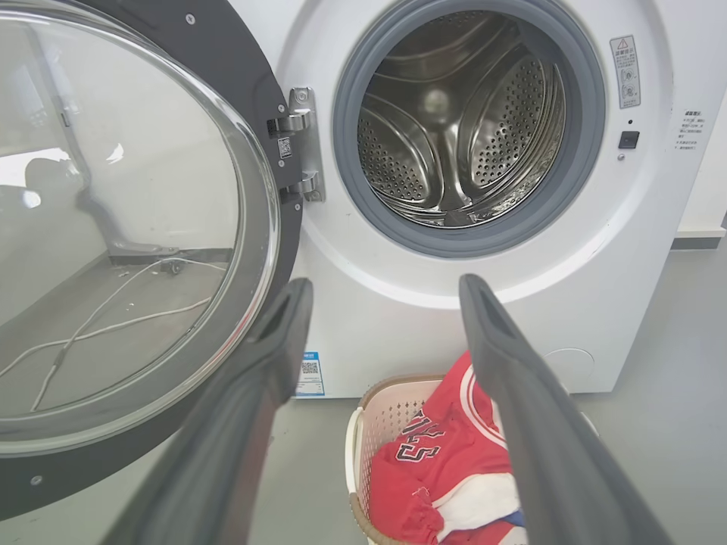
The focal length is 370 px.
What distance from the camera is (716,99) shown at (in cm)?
37.7

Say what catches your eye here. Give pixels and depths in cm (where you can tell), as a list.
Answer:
- white washing machine (390, 325): 58.9 cm
- washing machine door (71, 226)
- small white woven basket (375, 423): 56.6 cm

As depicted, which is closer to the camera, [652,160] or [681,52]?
[681,52]

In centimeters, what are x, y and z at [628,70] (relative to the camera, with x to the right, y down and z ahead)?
(31.1, -23.8, 39.1)

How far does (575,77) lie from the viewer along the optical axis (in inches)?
15.88

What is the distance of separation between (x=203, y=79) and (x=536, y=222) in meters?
0.43

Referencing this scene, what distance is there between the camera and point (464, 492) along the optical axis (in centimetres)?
46.5

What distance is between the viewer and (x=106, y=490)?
0.62 meters

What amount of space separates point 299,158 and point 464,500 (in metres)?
0.46

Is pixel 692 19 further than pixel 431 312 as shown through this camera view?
No

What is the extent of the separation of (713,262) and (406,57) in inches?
43.50

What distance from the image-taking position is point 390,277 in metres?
0.56

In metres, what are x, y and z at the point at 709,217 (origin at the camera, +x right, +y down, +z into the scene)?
(1.082, -0.171, 1.028)

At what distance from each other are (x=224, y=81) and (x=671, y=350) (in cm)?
96.3

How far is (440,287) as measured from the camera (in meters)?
0.56

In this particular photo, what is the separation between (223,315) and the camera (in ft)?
1.26

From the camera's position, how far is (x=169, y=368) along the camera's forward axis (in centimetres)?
35.3

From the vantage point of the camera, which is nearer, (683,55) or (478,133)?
(683,55)
